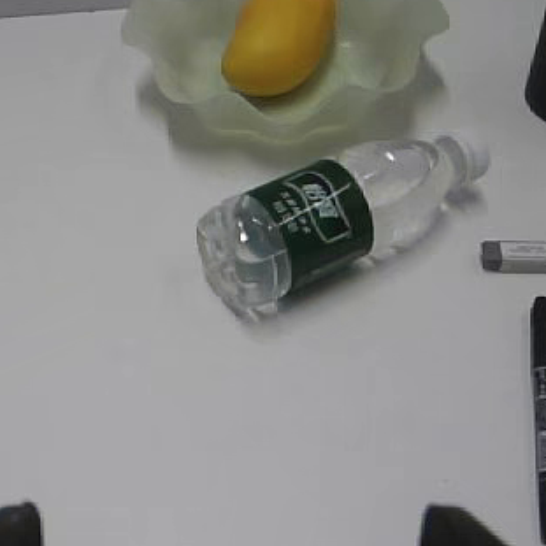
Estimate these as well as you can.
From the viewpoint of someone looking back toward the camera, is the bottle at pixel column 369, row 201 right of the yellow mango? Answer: no
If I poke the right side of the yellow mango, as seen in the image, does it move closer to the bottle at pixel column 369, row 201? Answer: no
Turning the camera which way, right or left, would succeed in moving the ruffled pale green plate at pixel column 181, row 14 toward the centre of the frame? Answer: left
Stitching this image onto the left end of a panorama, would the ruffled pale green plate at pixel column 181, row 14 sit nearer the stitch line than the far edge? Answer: no
